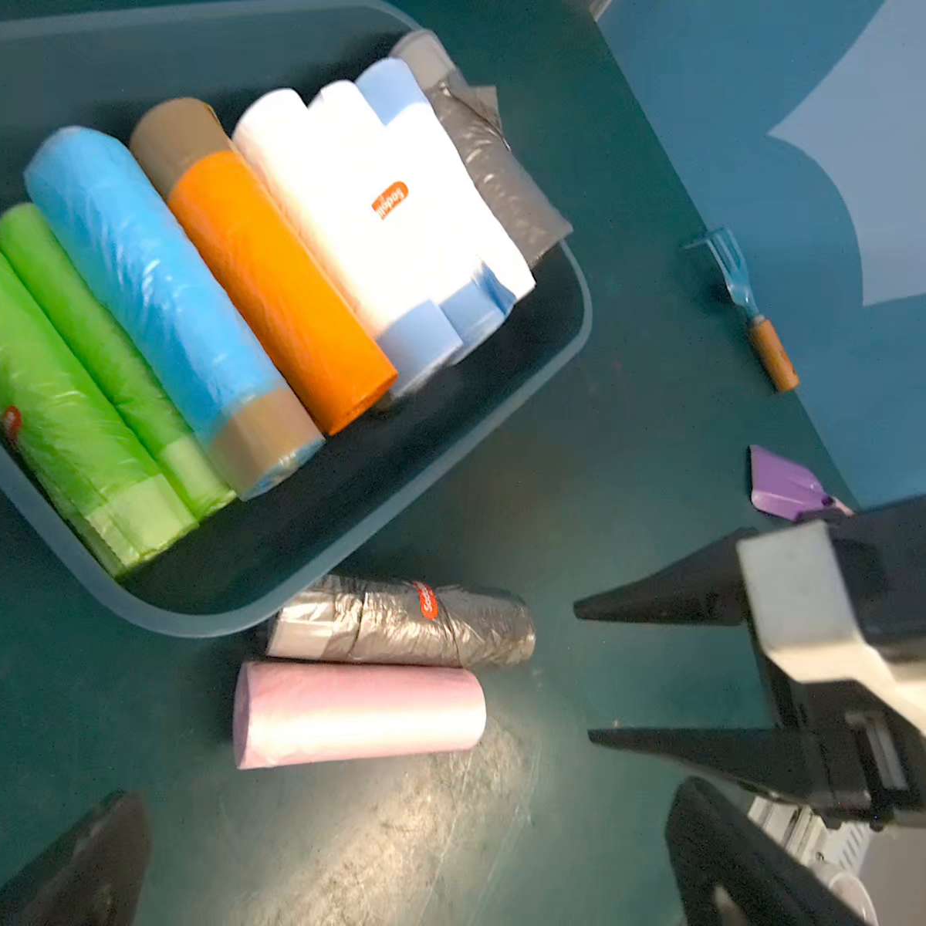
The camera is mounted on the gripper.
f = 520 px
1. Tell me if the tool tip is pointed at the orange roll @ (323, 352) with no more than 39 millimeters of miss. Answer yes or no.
No.
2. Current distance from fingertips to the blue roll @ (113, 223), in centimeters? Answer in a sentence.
Measured at the fingertips, my distance to the blue roll @ (113, 223) is 21.9 centimeters.
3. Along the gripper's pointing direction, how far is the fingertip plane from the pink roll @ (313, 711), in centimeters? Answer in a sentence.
The remaining forward travel before the fingers are even with the pink roll @ (313, 711) is 11.0 centimeters.
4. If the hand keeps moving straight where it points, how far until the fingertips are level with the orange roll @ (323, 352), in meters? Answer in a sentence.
The forward offset of the orange roll @ (323, 352) from the gripper's fingertips along the gripper's pointing direction is 0.174 meters.
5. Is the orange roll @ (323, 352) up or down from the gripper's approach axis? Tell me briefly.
It's up in the gripper's frame.
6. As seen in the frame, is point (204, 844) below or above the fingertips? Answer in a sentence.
Point (204, 844) appears below the fingertips in the frame.
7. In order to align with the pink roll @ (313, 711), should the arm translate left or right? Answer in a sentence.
For alignment with the pink roll @ (313, 711), the direction of travel is left.
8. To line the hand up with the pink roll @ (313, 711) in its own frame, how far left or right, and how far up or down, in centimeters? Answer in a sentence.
Move the gripper 4.1 centimeters to the left and 10.2 centimeters down.
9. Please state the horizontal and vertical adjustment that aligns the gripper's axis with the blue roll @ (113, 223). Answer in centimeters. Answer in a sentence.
It's 11.4 centimeters to the left and 8.7 centimeters up in the gripper's frame.
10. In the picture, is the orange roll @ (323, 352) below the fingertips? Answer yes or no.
No.
